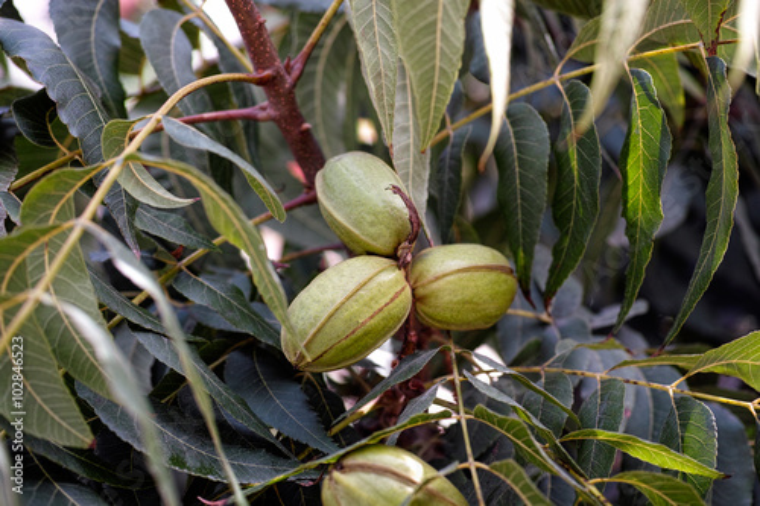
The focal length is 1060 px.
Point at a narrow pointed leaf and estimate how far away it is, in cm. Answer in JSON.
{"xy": [715, 193], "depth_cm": 36.1}
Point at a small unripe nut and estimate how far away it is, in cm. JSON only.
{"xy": [386, 480], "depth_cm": 31.7}
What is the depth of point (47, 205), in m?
0.32
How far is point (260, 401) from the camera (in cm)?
37.2
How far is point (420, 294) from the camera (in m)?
0.38
